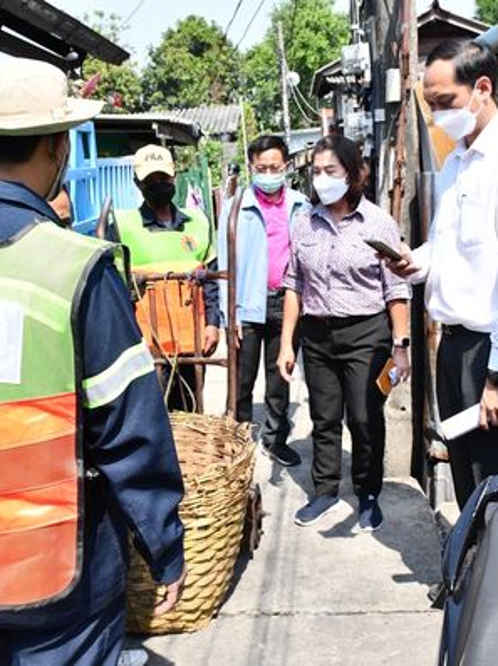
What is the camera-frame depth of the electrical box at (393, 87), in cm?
426.6
